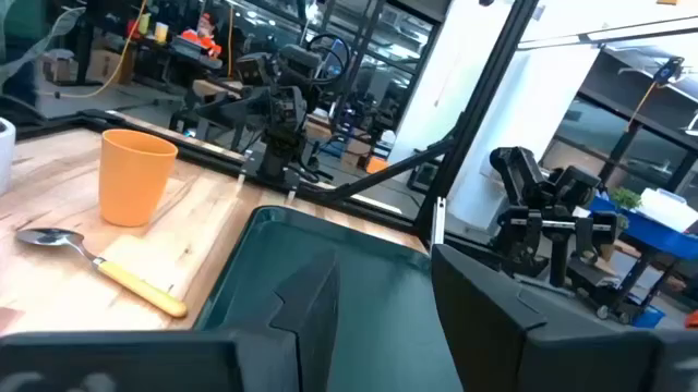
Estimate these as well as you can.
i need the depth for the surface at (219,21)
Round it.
3.9 m
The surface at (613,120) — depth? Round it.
3.8 m
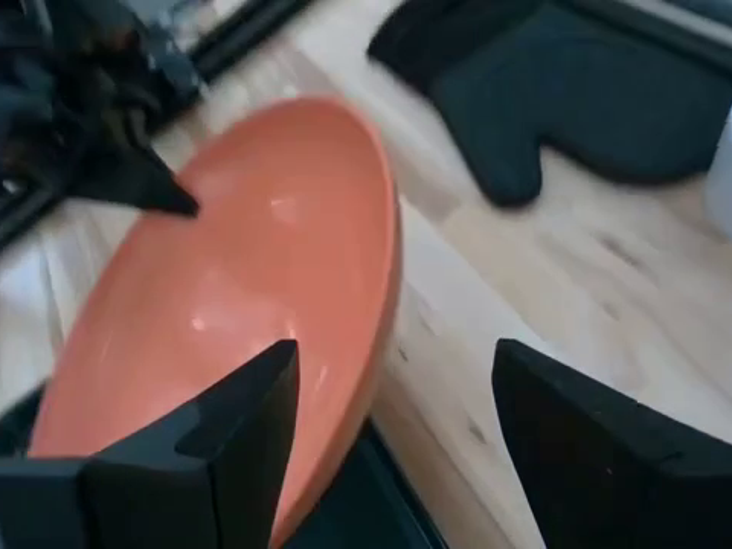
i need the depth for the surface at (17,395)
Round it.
0.5 m
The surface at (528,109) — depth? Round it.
0.4 m
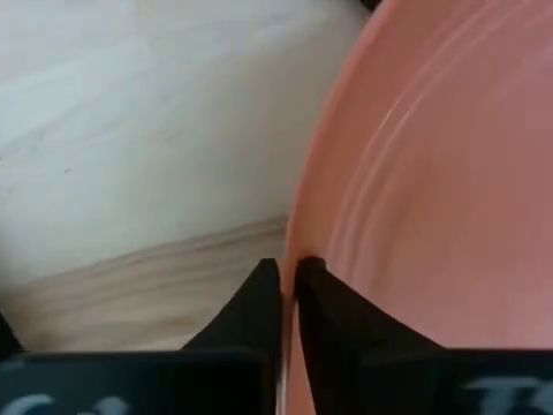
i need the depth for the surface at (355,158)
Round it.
0.1 m
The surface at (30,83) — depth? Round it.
0.1 m
